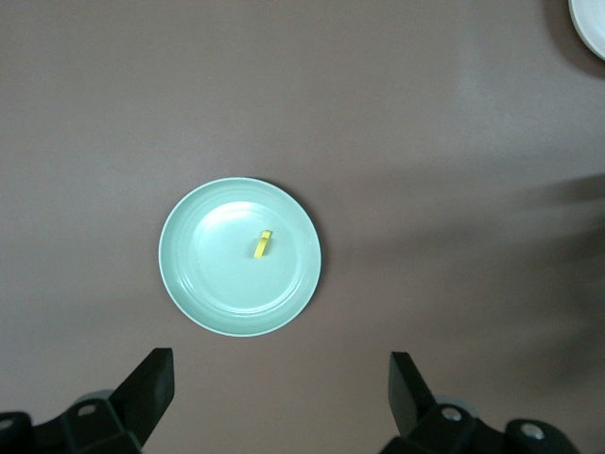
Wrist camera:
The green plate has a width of 0.20m.
